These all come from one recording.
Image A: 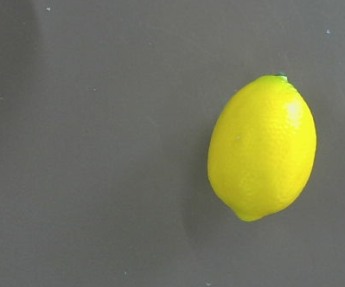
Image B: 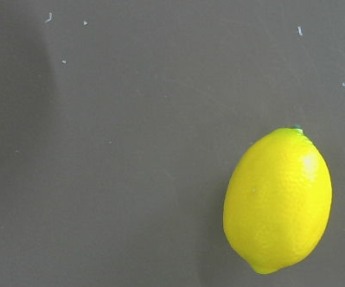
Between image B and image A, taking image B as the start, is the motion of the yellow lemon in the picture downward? no
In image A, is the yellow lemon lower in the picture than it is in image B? no
